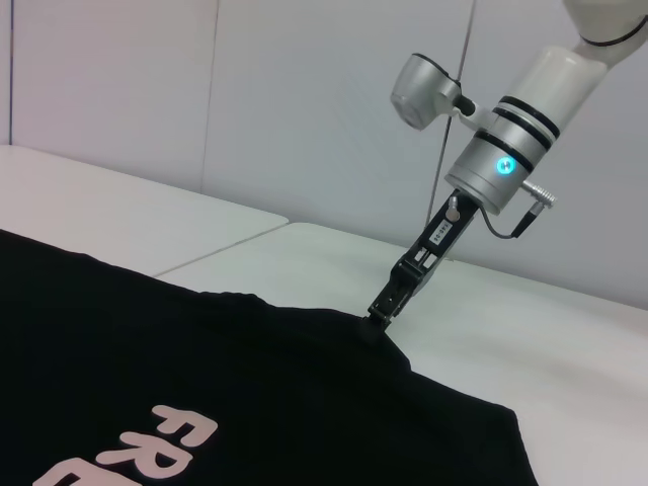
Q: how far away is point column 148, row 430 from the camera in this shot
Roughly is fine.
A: 38 cm.
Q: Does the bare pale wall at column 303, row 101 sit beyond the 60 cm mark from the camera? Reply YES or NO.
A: YES.
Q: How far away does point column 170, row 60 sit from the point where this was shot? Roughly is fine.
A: 93 cm.
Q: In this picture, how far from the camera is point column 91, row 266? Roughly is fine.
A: 62 cm.
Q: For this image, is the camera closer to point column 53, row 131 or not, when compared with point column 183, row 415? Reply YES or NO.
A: NO.
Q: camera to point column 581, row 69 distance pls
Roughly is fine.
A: 46 cm.
